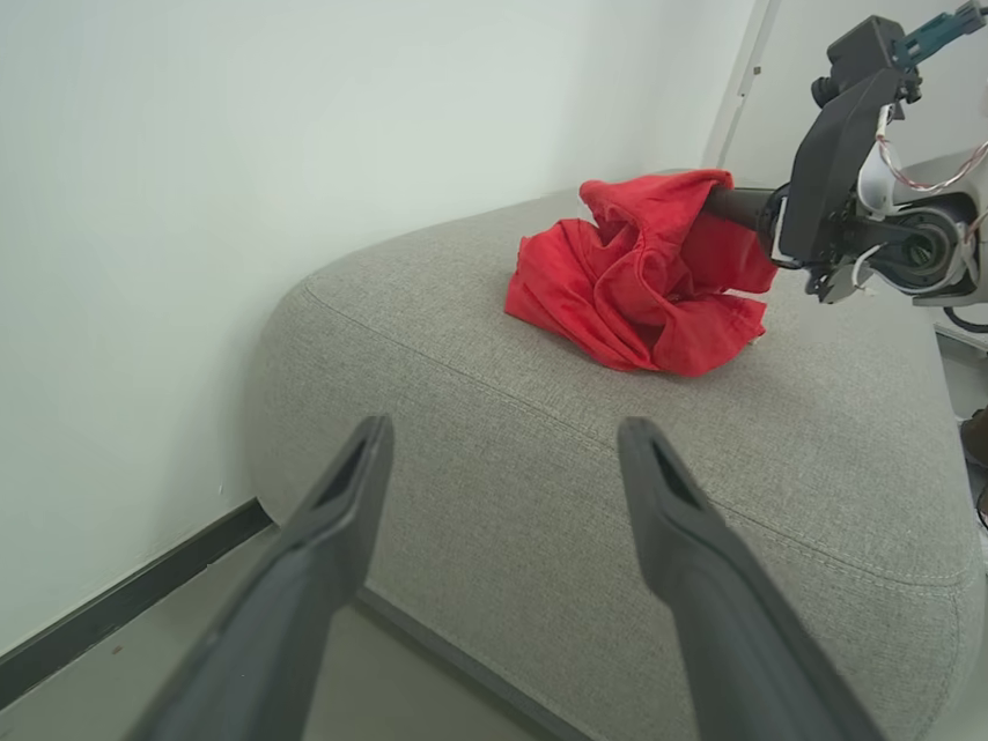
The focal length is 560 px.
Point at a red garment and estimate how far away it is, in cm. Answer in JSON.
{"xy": [619, 286], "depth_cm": 36.1}
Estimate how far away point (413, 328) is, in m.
0.40
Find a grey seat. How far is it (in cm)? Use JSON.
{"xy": [809, 430], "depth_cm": 36.9}
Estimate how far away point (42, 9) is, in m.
0.28
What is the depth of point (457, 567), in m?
0.41
